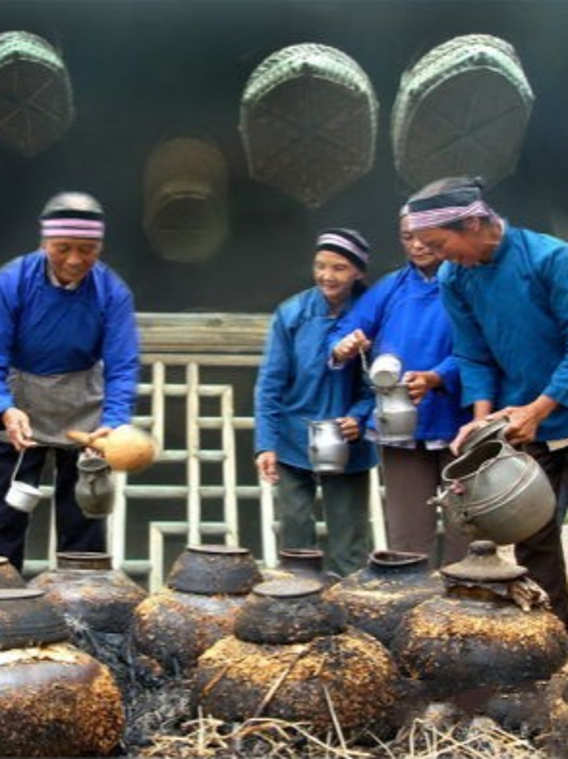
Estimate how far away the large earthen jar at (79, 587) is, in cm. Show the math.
Edges: (55, 558), (131, 619)
True size ≈ 29.0 cm
Apparent size = √((131 − 55)² + (619 − 558)²) = 97 px
Focal length ≈ 1340 px
Depth = focal length × true size ÷ apparent size = 1340 × 29.0 ÷ 97 = 400.6 cm
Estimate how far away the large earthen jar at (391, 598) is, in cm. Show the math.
Edges: (421, 553), (352, 625)
True size ≈ 27.2 cm
Apparent size = √((421 − 352)² + (625 − 553)²) = 100 px
Depth = focal length × true size ÷ apparent size = 1340 × 27.2 ÷ 100 = 364.5 cm
